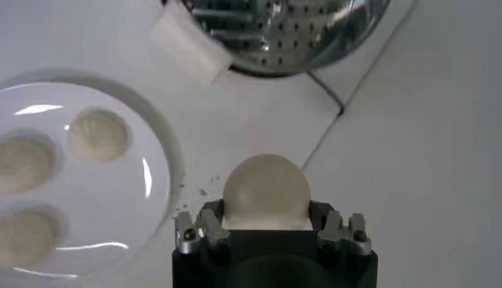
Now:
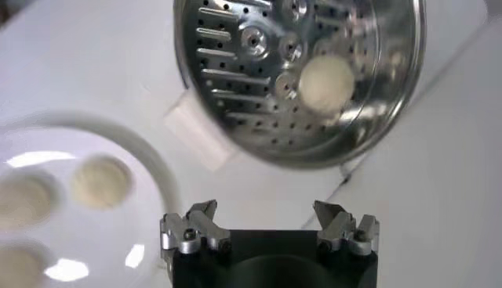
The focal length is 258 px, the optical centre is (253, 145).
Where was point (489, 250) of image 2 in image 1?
[446, 222]
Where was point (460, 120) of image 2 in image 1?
[431, 97]
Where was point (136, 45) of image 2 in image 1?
out of view
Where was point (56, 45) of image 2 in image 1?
out of view
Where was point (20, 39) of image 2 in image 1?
out of view
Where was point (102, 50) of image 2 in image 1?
out of view
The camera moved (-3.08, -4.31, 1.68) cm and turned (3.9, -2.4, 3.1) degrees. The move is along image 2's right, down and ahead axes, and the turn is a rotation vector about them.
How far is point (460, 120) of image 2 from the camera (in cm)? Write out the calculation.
Same point in image 1: (431, 97)
Lens distortion: small
Without the rotation = (431, 97) rotated by (-3.9, 2.4, -3.1) degrees = (443, 104)
Parallax in x = 443 − 460 = -17 px
Pixels from centre = 443 − 253 = 190 px
Depth = (focal length × move right − pixels from centre × move ahead) / parallax = (258 × (-3.08) − 190 × 1.68) / (-17) = (-794.64 − 319.2) / (-17) = -1113.84 / (-17) = 65.5 cm
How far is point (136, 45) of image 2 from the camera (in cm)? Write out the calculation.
Same point in image 1: out of view, so can't triangulate
Depth ≈ 41.8 cm
